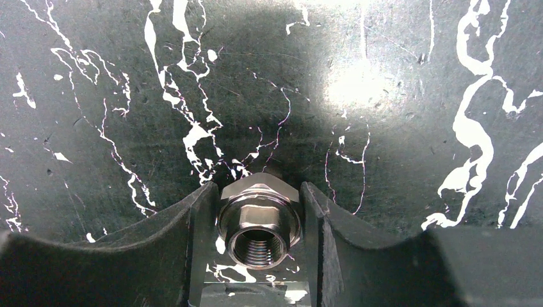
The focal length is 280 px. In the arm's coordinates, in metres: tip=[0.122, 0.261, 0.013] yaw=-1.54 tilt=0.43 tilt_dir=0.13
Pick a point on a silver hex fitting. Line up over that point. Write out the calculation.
Silver hex fitting: pixel (259, 224)
Where the gripper would land: (257, 189)
Offset right in the image: about 0.004 m
Offset up in the image: about 0.008 m (measured parallel to the ground, though from here the point appears below the landing spot)
Image right, in the arm's axes = (cos(yaw), sin(yaw)) = (cos(-1.54), sin(-1.54)) = (0.031, -1.000)
Image up, in the arm's axes = (-sin(yaw), cos(yaw)) = (1.000, 0.031)
Move = offset right * image right + offset up * image up = 0.004 * (0.031, -1.000) + 0.008 * (1.000, 0.031) = (0.008, -0.004) m
New position = tip + move = (0.122, 0.261) + (0.008, -0.004) = (0.130, 0.257) m
Distance to move = sqrt(0.008^2 + (-0.004)^2) = 0.009 m
Lined up before the move (within 0.02 m)? 0.009 < 0.02, so yes
